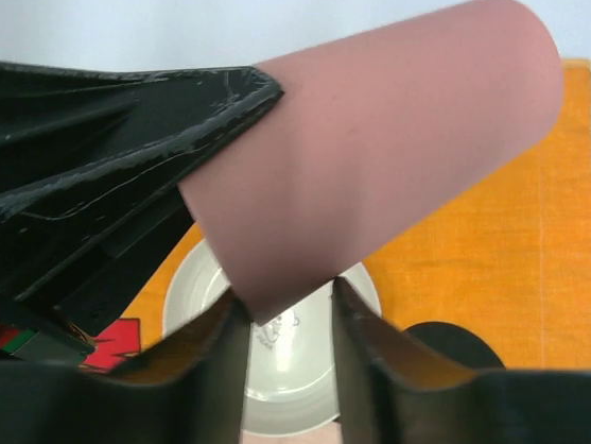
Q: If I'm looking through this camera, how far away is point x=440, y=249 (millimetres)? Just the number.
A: 384
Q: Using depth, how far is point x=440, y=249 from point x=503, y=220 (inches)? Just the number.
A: 2.5
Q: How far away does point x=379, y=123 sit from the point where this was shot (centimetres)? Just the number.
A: 12.1
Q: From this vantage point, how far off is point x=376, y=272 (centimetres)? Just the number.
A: 38.8
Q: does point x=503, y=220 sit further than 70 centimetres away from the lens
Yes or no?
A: No
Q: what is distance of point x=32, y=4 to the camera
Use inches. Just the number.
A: 17.2
